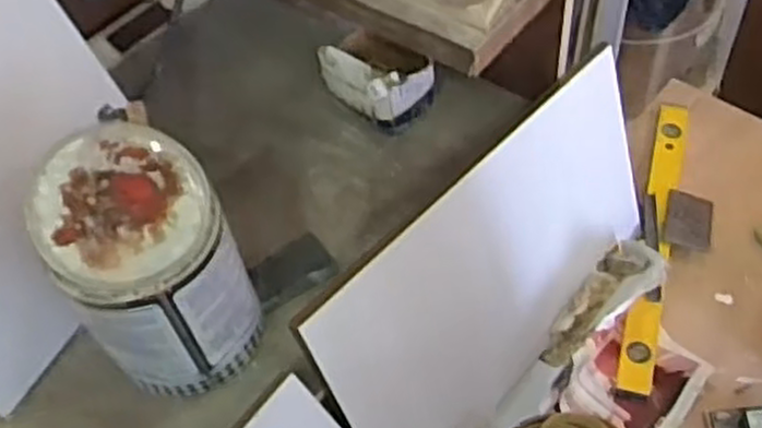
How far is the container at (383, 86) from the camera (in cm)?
111.5
